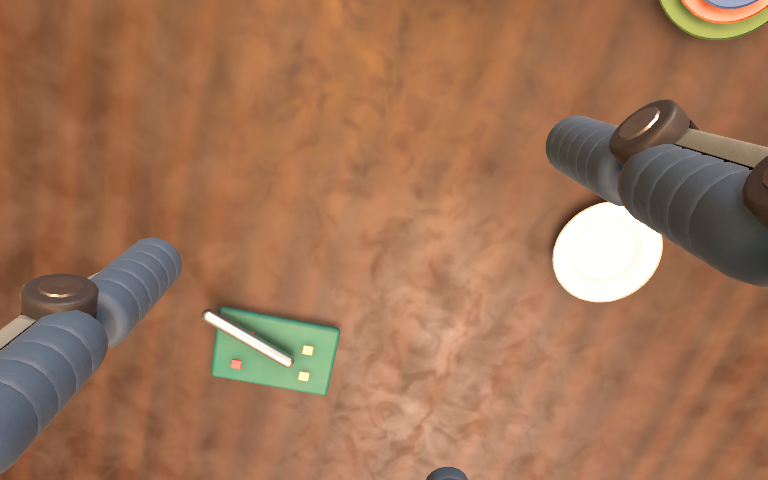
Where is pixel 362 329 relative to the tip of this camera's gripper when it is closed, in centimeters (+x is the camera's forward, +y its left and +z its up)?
(36.1, 2.4, -6.7)

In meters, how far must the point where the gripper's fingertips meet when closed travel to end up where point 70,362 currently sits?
0.09

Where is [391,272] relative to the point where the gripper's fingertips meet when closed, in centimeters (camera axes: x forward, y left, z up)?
(33.9, -0.5, -0.9)

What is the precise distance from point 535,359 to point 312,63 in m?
0.36

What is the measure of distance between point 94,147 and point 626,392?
56.8 cm

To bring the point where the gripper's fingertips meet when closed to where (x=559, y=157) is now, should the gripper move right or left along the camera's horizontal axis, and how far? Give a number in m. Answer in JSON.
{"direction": "right", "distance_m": 0.043}

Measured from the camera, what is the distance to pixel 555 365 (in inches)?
21.38

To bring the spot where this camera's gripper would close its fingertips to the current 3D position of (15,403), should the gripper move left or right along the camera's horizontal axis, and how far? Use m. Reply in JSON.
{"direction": "left", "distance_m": 0.064}

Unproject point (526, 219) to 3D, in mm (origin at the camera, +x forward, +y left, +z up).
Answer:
(486, -131, 19)

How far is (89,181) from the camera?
472 millimetres

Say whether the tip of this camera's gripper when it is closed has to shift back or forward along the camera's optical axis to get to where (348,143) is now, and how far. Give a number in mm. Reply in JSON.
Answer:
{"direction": "forward", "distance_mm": 295}

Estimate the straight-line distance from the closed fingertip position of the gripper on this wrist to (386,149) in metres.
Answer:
0.31

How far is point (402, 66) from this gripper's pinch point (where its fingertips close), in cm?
31.9

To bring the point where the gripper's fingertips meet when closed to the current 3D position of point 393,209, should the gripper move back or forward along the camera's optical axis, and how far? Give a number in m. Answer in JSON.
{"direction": "forward", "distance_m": 0.317}

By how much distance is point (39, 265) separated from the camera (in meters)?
0.50

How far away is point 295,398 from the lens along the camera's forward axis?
0.56m

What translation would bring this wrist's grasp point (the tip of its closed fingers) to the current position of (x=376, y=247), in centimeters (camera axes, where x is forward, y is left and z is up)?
(33.0, 0.9, 1.5)

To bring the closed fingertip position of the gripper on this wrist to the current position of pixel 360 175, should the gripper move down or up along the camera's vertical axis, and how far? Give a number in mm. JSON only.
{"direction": "up", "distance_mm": 79}

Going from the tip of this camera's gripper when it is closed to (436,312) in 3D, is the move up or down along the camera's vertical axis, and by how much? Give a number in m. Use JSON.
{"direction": "down", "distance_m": 0.049}

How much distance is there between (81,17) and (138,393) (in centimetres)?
36.2
